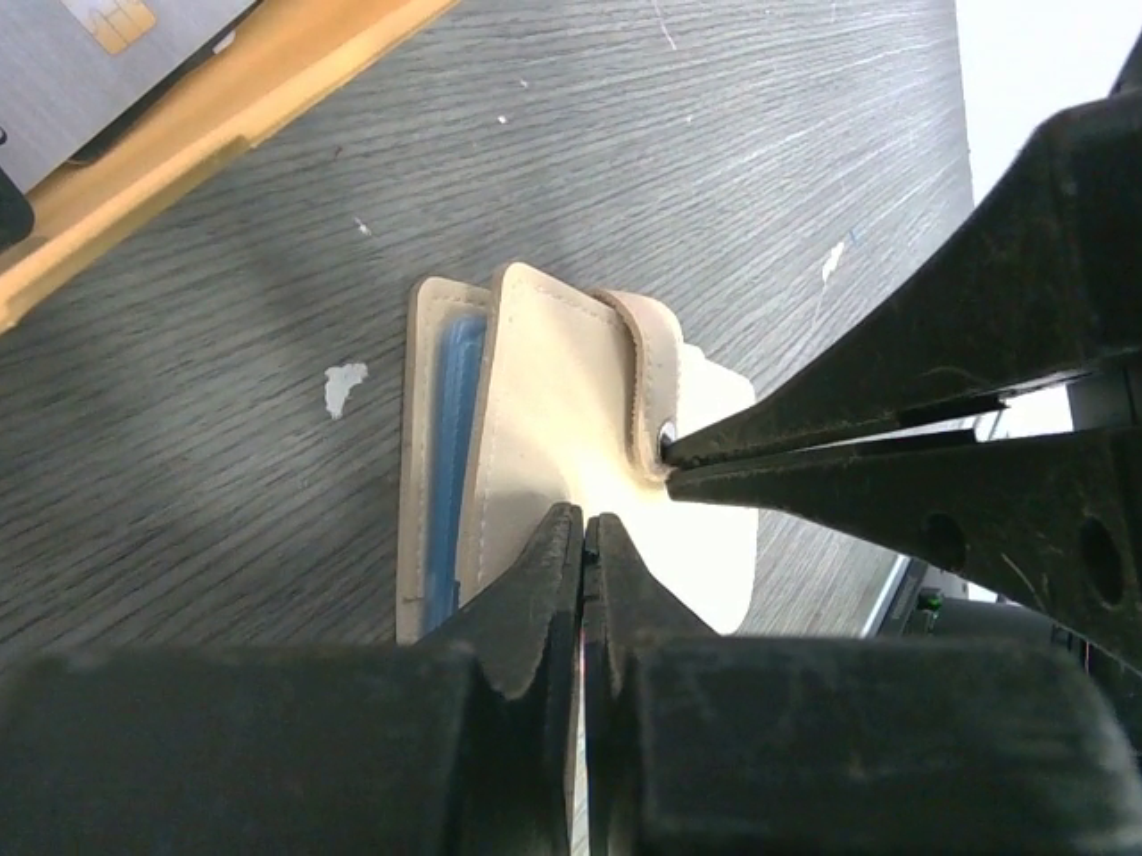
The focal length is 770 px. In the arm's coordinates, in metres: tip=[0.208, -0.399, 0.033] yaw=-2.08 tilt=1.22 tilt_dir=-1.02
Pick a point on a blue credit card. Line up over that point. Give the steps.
Blue credit card: at (463, 334)
Where the gripper would land: (579, 525)
Gap right in the image ≈ -0.022 m
Gap up in the image ≈ 0.035 m
Image right, in the arm's axes = (cos(yaw), sin(yaw)) = (cos(-2.08), sin(-2.08)) = (-0.487, -0.873)
Image up, in the arm's axes = (-sin(yaw), cos(yaw)) = (0.873, -0.487)
Move = gap right · image right + gap up · image up = -0.022 · (-0.487, -0.873) + 0.035 · (0.873, -0.487) = (0.041, 0.002) m
Target = tip + move = (0.208, -0.399) + (0.041, 0.002) = (0.249, -0.397) m
Distance to move = √(0.041² + 0.002²) = 0.041 m
Lined up before the move (within 0.02 m)? 0.041 ≥ 0.02, so no
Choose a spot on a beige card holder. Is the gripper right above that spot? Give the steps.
Beige card holder: at (595, 375)
Where the gripper would land: (579, 525)
Gap right in the image ≈ 0.007 m
Gap up in the image ≈ 0.030 m
Image right, in the arm's axes = (cos(yaw), sin(yaw)) = (cos(-2.08), sin(-2.08)) = (-0.487, -0.873)
Image up, in the arm's axes = (-sin(yaw), cos(yaw)) = (0.873, -0.487)
Move = gap right · image right + gap up · image up = 0.007 · (-0.487, -0.873) + 0.030 · (0.873, -0.487) = (0.023, -0.021) m
Target = tip + move = (0.208, -0.399) + (0.023, -0.021) = (0.231, -0.420) m
Distance to move = √(0.023² + (-0.021)²) = 0.031 m
Lined up (within 0.02 m)? 0.031 ≥ 0.02, so no
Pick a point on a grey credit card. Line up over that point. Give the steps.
Grey credit card: at (38, 66)
Where the gripper would land: (579, 525)
Gap right in the image ≈ -0.091 m
Gap up in the image ≈ 0.052 m
Image right, in the arm's axes = (cos(yaw), sin(yaw)) = (cos(-2.08), sin(-2.08)) = (-0.487, -0.873)
Image up, in the arm's axes = (-sin(yaw), cos(yaw)) = (0.873, -0.487)
Move = gap right · image right + gap up · image up = -0.091 · (-0.487, -0.873) + 0.052 · (0.873, -0.487) = (0.090, 0.054) m
Target = tip + move = (0.208, -0.399) + (0.090, 0.054) = (0.298, -0.345) m
Distance to move = √(0.090² + 0.054²) = 0.105 m
Lined up before the move (within 0.02 m)? 0.105 ≥ 0.02, so no
